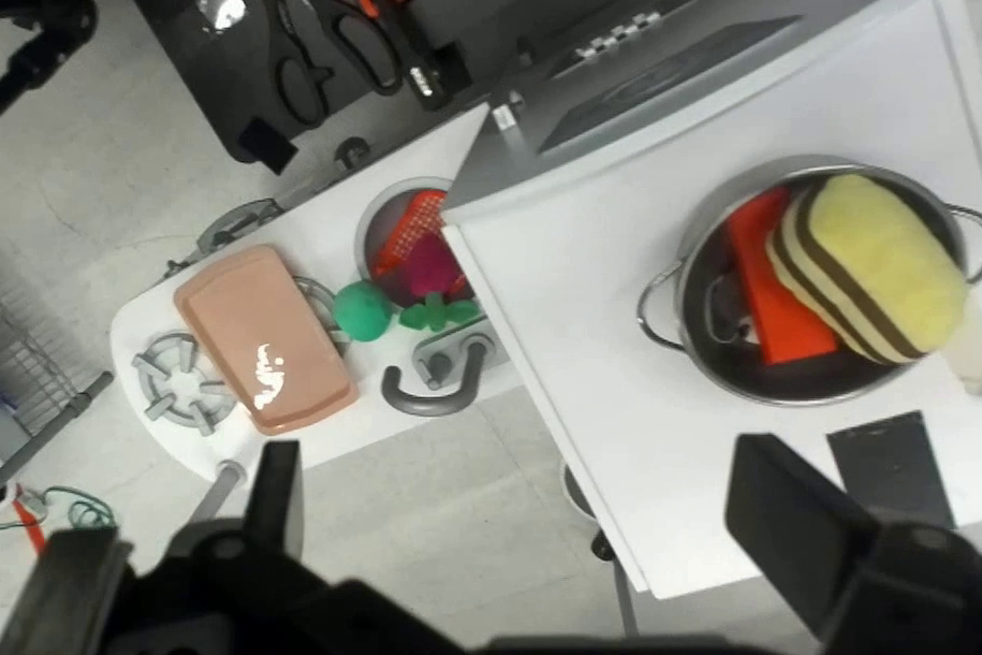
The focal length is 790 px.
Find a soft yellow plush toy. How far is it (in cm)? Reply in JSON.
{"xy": [863, 262], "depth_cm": 33.9}
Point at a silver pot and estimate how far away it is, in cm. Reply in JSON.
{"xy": [820, 380], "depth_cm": 40.9}
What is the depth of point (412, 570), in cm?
175.0
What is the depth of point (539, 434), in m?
1.510
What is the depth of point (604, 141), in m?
0.381
